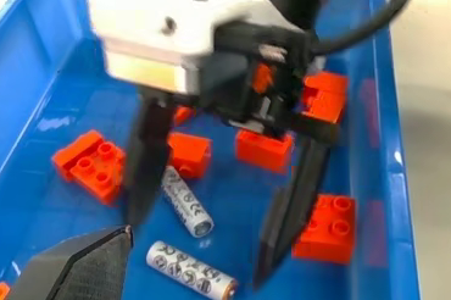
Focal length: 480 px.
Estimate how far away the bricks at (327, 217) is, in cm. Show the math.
Physical span ≈ 3.5 cm
Endpoints: (321, 261), (331, 194)
Span in the image = √((331 - 321)² + (261 - 194)²) = 68 px
Depth = focal length · physical span / span in the image = 480 · 3.5 / 68 = 24.7 cm
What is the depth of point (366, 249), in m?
0.220
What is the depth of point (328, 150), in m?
0.207
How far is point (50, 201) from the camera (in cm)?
26.5
